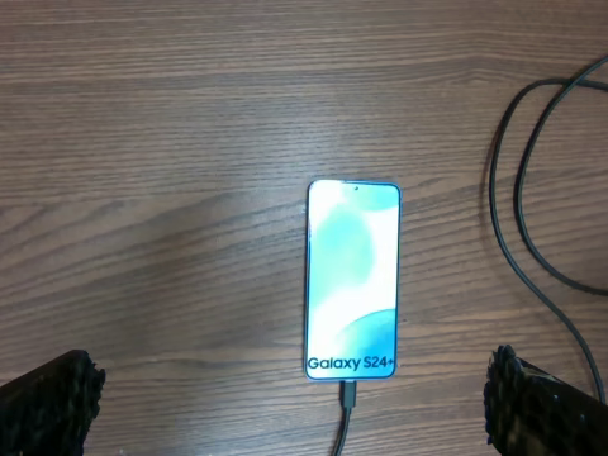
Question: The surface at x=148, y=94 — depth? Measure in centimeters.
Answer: 31.1 centimeters

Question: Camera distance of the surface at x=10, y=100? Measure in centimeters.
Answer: 29.5 centimeters

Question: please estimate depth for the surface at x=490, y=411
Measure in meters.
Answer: 0.098 meters

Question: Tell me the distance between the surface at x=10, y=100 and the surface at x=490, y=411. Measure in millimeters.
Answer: 353 millimeters

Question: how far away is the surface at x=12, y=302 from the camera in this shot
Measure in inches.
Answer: 11.6 inches

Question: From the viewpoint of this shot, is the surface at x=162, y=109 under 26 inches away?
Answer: yes

